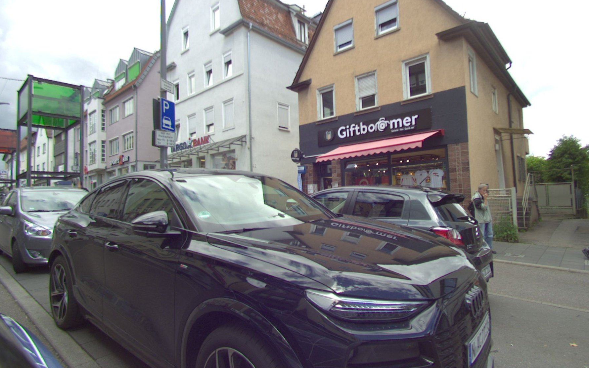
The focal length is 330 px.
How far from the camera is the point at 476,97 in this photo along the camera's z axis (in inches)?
464

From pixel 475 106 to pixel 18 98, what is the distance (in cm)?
1815

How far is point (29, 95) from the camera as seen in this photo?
1219cm

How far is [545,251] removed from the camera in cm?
845

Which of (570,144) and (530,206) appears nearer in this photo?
(530,206)

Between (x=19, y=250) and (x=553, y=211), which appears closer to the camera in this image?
(x=19, y=250)

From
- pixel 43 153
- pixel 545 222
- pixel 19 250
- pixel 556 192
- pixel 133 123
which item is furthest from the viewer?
pixel 43 153

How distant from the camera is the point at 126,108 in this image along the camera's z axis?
29736mm

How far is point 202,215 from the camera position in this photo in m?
4.42

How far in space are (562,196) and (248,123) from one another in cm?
1706

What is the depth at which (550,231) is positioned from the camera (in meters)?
11.3

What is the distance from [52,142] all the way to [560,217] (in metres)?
60.0

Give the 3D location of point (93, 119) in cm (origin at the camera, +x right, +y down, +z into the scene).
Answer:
(-2039, -634, 3334)

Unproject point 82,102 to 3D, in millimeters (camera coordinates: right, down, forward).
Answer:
(-8716, -3237, 13486)

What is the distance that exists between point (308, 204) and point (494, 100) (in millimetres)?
14770

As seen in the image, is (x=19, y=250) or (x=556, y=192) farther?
(x=556, y=192)

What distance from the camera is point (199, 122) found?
2111cm

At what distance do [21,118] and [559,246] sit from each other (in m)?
19.1

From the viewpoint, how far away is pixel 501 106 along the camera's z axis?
15258mm

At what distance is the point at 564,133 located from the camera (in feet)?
73.3

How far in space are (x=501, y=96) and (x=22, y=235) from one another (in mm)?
17989

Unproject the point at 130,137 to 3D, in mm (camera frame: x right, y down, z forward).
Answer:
(-14376, -3944, 28846)

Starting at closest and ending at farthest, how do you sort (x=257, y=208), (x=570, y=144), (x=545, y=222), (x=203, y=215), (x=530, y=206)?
(x=257, y=208), (x=203, y=215), (x=530, y=206), (x=545, y=222), (x=570, y=144)
